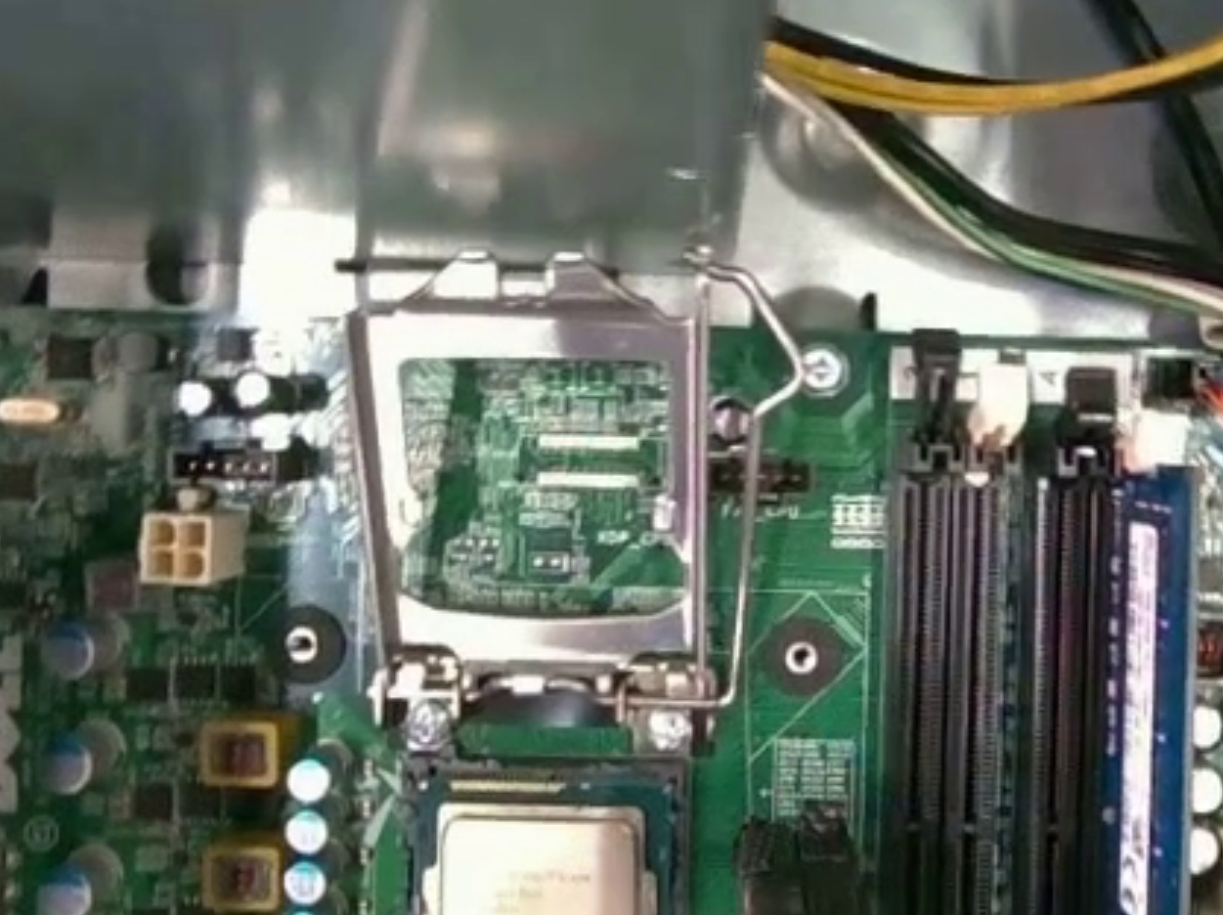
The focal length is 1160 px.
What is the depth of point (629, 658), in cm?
17.0
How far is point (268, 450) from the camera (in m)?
0.172
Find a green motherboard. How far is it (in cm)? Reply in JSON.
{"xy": [60, 667], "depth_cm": 16.5}
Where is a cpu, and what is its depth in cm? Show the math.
Position in the image: (541, 898)
Opposite edges: (423, 889), (654, 896)
Size in the image = sqrt((654 - 423)**2 + (896 - 889)**2) = 231 px
Physical size ~ 3.4 cm
Distance = focal length * physical size / size in the image = 1160 * 3.4 / 231 = 17.1 cm
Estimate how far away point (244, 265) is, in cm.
17.7
